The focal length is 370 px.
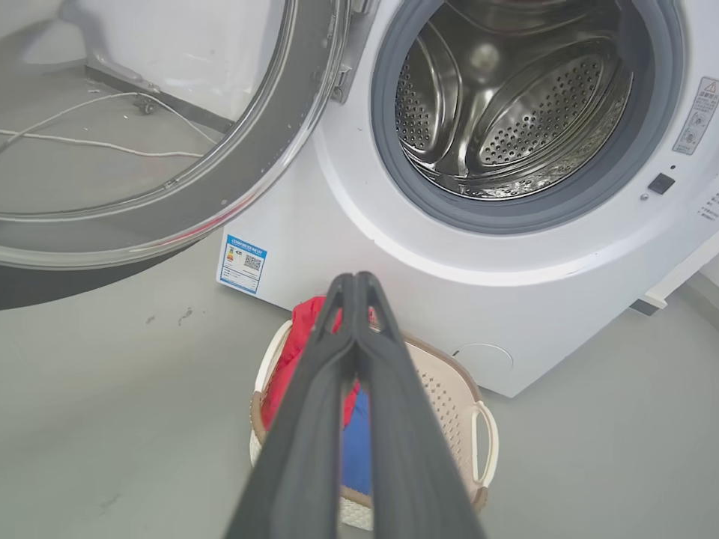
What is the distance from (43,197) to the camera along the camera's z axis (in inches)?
9.88

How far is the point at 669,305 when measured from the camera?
4.433 ft

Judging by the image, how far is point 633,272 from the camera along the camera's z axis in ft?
1.614

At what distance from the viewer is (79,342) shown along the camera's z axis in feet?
1.803

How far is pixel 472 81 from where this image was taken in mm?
736

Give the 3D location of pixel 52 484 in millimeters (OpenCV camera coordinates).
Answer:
(-355, 250, 422)

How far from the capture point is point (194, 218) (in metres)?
0.311

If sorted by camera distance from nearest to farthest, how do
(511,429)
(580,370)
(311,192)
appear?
(311,192) → (511,429) → (580,370)

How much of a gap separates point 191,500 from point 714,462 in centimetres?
112.5

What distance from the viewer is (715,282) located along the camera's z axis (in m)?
1.465

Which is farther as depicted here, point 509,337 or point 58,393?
point 509,337

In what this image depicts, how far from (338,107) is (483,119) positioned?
45.6cm

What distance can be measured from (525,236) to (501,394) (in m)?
0.384

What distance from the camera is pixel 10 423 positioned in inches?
17.70

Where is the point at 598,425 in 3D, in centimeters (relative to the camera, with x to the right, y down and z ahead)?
(51.8, 34.1, 77.7)

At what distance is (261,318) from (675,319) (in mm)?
1469

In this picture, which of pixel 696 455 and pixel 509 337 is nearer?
pixel 509 337
